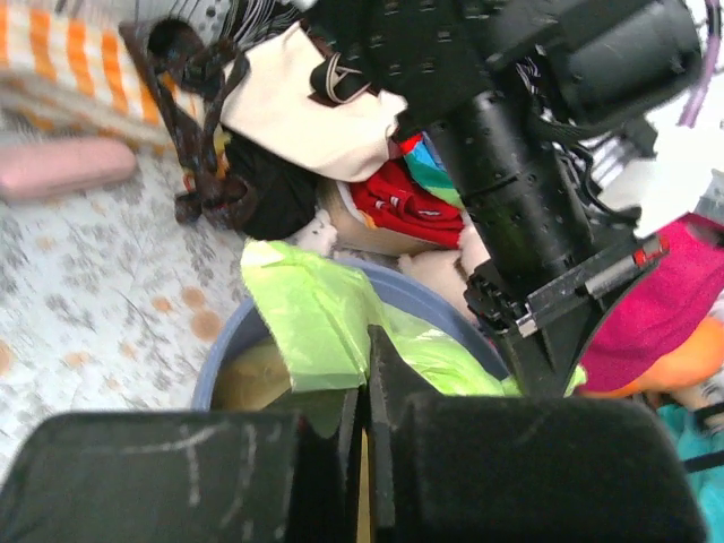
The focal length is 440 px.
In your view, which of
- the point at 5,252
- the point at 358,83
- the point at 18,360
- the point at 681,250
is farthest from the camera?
the point at 358,83

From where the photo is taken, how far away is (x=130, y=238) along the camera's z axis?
0.531 m

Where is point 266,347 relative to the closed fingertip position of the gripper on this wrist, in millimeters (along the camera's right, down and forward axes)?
(-57, 22, 107)

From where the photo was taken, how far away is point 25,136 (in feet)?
1.732

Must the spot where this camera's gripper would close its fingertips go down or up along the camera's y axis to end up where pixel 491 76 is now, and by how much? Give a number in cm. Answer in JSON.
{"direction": "up", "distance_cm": 10.4}

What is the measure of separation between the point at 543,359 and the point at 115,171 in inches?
21.26

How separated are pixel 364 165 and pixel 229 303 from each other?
0.903 feet

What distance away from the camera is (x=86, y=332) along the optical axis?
1.449 feet

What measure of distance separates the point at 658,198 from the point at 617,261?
0.046 m

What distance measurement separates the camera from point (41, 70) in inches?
18.87

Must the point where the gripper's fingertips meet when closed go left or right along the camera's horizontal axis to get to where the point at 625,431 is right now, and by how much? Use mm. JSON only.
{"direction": "right", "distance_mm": 20}

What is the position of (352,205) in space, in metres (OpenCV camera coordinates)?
(-0.017, -0.109, 0.662)

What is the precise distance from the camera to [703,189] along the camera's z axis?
8.84 inches

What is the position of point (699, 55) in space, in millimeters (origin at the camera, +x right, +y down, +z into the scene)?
(135, -89, 174)

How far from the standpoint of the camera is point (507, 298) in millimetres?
242

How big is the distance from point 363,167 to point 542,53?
0.475 m

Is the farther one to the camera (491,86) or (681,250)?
(681,250)

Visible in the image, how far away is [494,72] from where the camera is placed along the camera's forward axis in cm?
18.5

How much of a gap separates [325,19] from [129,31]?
554 millimetres

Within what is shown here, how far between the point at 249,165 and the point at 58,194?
0.237m

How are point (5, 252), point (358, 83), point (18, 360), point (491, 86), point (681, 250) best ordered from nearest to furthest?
point (491, 86) < point (18, 360) < point (5, 252) < point (681, 250) < point (358, 83)

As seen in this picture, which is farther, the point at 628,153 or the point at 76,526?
the point at 628,153

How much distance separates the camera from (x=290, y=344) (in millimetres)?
95

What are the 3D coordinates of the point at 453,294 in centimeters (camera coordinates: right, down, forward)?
(14.5, 2.7, 71.7)

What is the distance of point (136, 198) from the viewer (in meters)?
0.568

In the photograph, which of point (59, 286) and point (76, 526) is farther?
point (59, 286)

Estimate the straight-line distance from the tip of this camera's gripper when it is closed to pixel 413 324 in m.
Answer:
0.021
